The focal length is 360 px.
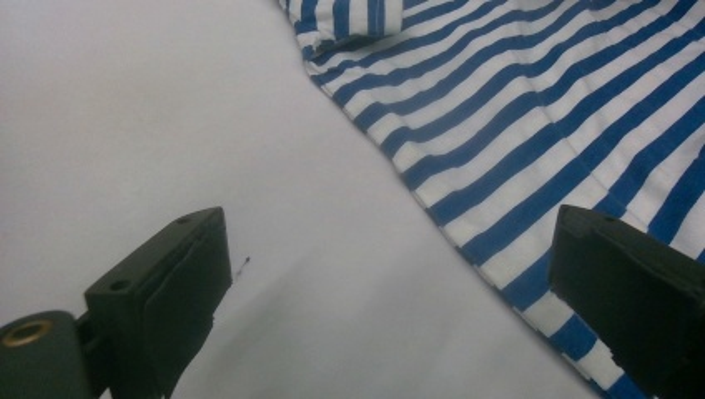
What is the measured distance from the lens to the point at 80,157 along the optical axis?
148mm

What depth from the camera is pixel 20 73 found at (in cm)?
17.4

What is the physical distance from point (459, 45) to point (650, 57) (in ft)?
0.38

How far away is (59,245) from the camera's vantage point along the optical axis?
125 millimetres

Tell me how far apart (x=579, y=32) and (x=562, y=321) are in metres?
0.18

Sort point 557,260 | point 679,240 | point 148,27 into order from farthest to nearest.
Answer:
point 148,27
point 679,240
point 557,260

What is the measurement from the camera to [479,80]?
180 mm

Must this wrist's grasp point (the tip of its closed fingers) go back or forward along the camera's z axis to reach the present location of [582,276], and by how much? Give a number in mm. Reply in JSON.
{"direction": "back", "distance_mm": 31}

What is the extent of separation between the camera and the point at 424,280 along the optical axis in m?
0.12

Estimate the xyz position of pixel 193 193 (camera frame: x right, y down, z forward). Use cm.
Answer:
(-6.1, -0.2, 14.0)

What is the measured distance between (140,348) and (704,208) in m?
0.19

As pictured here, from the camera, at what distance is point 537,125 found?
16.4 cm

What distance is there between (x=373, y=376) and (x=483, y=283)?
50 millimetres

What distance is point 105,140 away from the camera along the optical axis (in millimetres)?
153

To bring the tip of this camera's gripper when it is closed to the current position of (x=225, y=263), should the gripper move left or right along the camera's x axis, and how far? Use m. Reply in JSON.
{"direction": "left", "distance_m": 0.042}

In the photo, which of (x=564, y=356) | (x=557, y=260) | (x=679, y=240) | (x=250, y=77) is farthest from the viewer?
(x=250, y=77)

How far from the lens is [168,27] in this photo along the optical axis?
204 mm

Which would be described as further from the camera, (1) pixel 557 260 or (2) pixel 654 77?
(2) pixel 654 77

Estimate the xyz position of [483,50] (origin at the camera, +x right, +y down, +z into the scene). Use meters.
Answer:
(0.071, -0.080, 0.193)

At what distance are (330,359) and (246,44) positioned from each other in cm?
17.0

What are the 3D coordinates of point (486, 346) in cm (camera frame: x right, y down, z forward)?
(4.3, 4.7, 11.3)

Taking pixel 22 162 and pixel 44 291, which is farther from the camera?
pixel 22 162

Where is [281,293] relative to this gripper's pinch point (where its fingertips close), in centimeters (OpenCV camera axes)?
(-3.4, 2.5, 0.7)

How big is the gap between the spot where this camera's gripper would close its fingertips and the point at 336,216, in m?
0.03

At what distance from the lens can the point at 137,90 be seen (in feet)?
0.56

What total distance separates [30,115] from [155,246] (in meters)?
0.15

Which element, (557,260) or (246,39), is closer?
(557,260)
